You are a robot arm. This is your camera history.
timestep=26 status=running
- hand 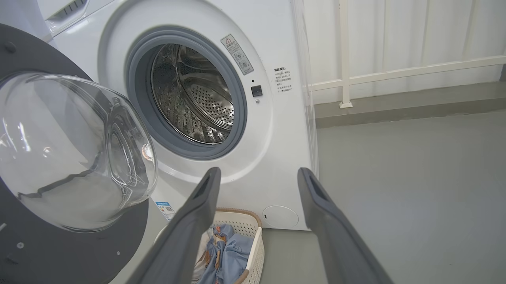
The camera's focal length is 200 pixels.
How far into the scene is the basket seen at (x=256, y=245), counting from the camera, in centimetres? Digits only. 41.6
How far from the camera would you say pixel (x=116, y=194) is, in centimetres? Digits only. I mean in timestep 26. 30.4
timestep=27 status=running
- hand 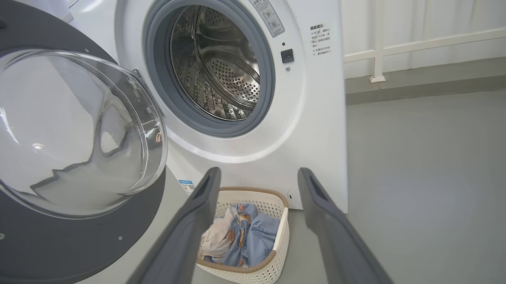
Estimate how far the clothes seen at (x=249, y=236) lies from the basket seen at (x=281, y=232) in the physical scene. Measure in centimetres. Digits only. 7.7
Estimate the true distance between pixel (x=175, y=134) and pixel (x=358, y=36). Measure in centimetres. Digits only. 101.2
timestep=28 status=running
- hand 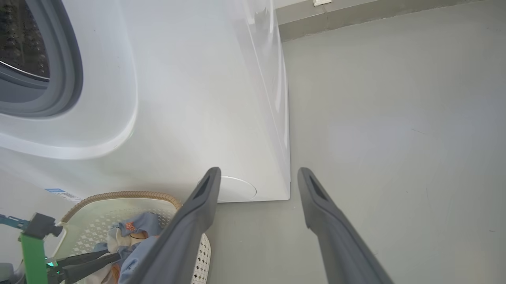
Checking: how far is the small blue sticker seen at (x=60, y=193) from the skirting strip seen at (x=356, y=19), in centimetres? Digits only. 107.4
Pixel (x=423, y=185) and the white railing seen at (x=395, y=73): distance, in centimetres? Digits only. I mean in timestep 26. 67.4
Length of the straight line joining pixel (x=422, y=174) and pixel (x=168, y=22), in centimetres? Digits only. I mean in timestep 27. 79.2
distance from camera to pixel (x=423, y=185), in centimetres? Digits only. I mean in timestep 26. 61.2
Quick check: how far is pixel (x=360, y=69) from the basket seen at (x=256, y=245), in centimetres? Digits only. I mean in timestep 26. 107.5
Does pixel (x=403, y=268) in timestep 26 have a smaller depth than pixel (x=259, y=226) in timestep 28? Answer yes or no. no
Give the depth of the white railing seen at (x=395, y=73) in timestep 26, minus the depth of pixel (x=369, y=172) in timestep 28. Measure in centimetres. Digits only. 64.6
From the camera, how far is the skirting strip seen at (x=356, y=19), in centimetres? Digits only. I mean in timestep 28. 72.6
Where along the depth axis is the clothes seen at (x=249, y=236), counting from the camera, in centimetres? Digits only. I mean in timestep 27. 42.1
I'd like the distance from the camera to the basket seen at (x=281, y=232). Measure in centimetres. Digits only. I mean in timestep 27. 39.1
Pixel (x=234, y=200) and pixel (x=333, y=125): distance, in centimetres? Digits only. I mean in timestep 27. 35.3
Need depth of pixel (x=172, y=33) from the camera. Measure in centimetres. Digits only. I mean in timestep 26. 38.2
